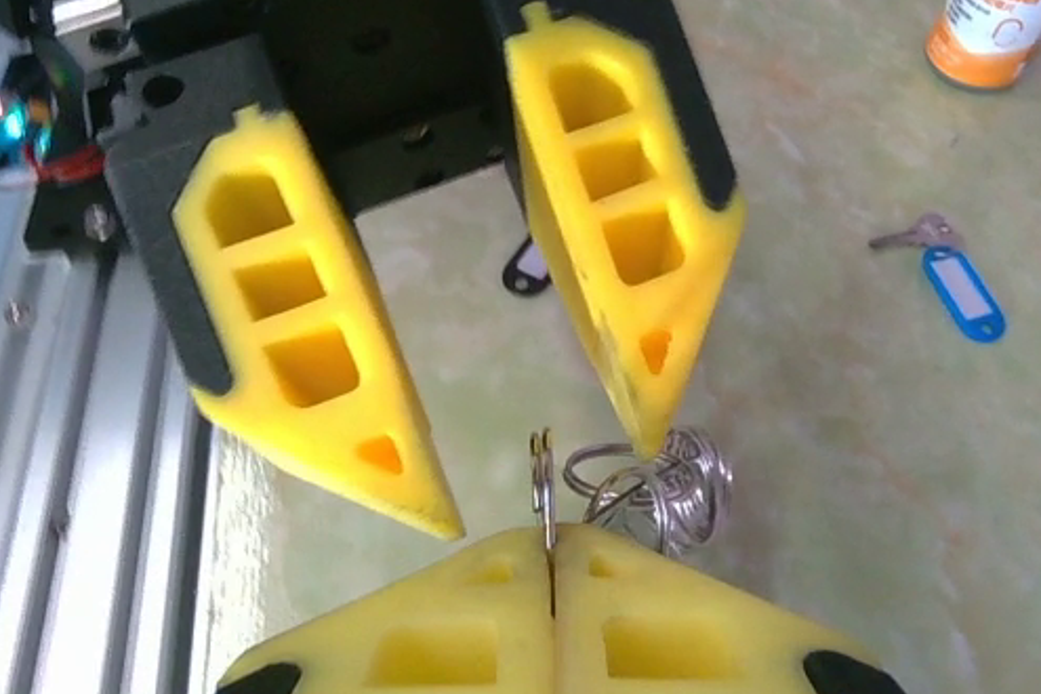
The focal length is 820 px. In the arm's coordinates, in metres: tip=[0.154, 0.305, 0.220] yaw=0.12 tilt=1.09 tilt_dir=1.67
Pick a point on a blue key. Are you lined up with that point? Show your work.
Blue key: pixel (955, 293)
Where the gripper would land if lowered vertically: below the picture
Error right in the picture ≈ 0.188 m
Error up in the picture ≈ 0.173 m
Picture right, in the arm's axes = (cos(yaw), sin(yaw)) = (cos(0.12), sin(0.12)) = (0.993, 0.120)
Picture up, in the arm's axes = (-sin(yaw), cos(yaw)) = (-0.120, 0.993)
Move = error right × picture right + error up × picture up = 0.188 × (0.993, 0.120) + 0.173 × (-0.120, 0.993) = (0.166, 0.194) m
New position = tip + move = (0.154, 0.305) + (0.166, 0.194) = (0.320, 0.499) m
Length of the move = √(0.166² + 0.194²) = 0.255 m
Lined up (within 0.02 m)? 0.255 ≥ 0.02, so no
